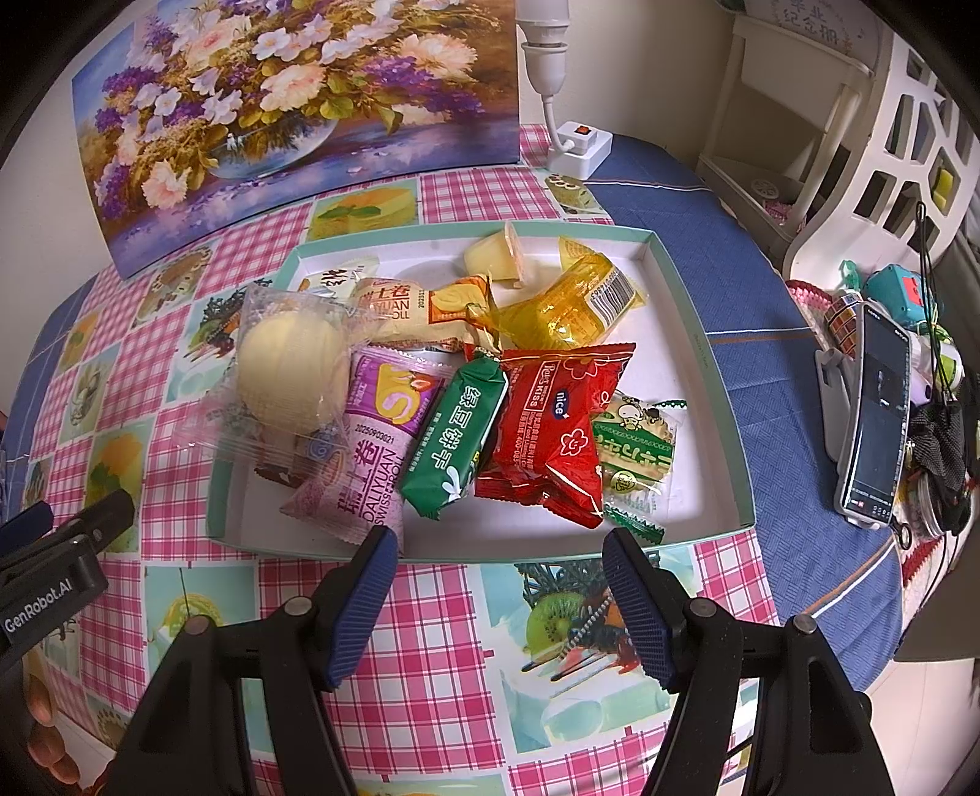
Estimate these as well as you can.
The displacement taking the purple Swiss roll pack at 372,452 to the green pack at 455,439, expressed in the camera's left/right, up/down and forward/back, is 0.038 meters to the right, 0.006 meters up and 0.000 meters forward.
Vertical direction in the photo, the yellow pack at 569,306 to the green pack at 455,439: down.
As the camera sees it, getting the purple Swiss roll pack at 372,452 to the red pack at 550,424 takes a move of 0.077 meters to the right, 0.012 meters up and 0.012 meters back.
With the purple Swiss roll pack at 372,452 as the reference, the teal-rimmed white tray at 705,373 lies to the right in the picture.
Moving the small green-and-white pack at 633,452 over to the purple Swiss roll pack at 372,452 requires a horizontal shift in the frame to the left.
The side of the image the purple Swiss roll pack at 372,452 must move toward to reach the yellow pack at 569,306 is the right.
